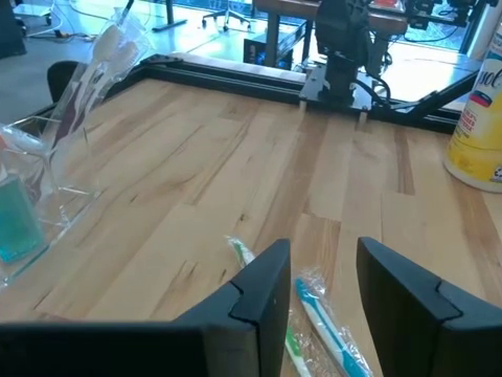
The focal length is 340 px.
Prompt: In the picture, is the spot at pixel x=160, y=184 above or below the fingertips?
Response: Above

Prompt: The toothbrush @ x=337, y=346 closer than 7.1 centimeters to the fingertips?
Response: No

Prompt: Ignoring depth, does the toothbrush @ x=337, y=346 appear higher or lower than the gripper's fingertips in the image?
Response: Lower

